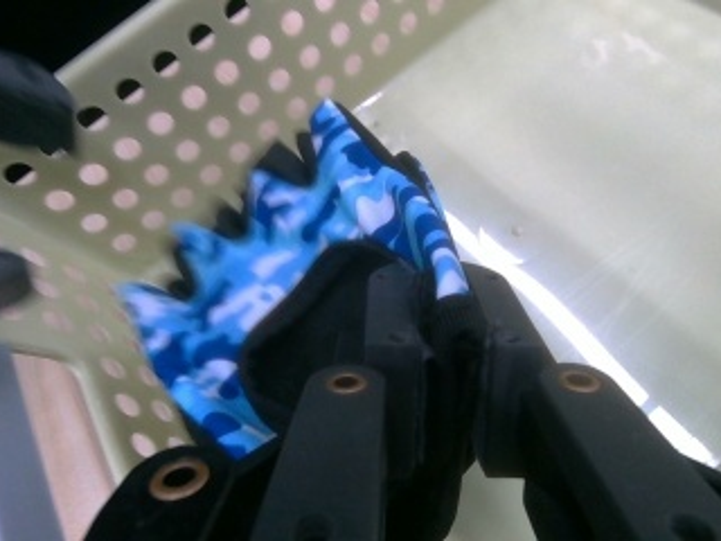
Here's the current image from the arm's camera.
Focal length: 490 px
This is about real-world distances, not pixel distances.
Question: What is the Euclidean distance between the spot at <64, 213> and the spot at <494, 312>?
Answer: 6.6 inches

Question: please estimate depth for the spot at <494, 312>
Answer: 3.2 inches

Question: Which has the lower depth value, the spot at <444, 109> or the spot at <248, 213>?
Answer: the spot at <248, 213>

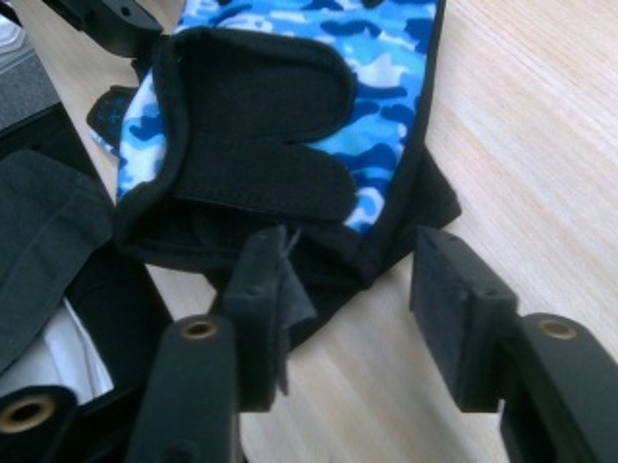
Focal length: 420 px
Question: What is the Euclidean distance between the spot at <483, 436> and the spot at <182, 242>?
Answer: 3.4 inches

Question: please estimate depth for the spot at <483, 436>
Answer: 4.1 inches

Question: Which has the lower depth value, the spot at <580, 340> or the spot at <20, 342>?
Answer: the spot at <580, 340>

